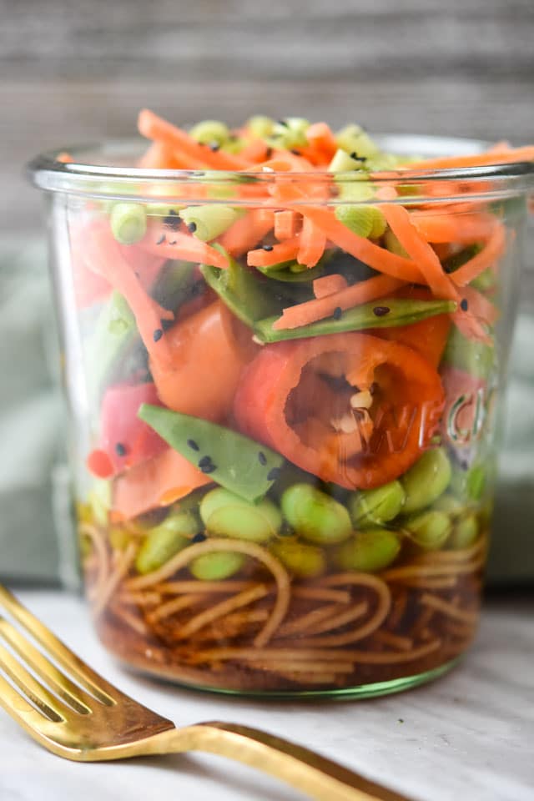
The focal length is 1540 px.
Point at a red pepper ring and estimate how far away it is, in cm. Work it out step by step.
Location: (342, 406)
Opposite edges: (237, 393), (440, 416)
Apparent size = √((440 − 237)² + (416 − 393)²) = 204 px
Physical size ≈ 4.0 cm
Depth = focal length × physical size / apparent size = 1540 × 4.0 / 204 = 30.2 cm
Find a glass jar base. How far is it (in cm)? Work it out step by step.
Location: (314, 694)
Opposite edges: (128, 669), (454, 667)
Apparent size = √((454 − 128)² + (669 − 667)²) = 326 px
Physical size ≈ 6.9 cm
Depth = focal length × physical size / apparent size = 1540 × 6.9 / 326 = 32.6 cm
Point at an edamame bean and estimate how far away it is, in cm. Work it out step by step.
Location: (239, 516)
Opposite edges: (200, 507), (280, 526)
Apparent size = √((280 − 200)² + (526 − 507)²) = 82 px
Physical size ≈ 1.6 cm
Depth = focal length × physical size / apparent size = 1540 × 1.6 / 82 = 30.0 cm
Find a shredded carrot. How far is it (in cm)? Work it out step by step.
Location: (336, 302)
Opposite edges: (273, 325), (400, 280)
Apparent size = √((400 − 273)² + (325 − 280)²) = 135 px
Physical size ≈ 2.6 cm
Depth = focal length × physical size / apparent size = 1540 × 2.6 / 135 = 29.7 cm
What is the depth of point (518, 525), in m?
0.38
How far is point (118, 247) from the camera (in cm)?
30.8
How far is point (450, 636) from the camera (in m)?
0.33
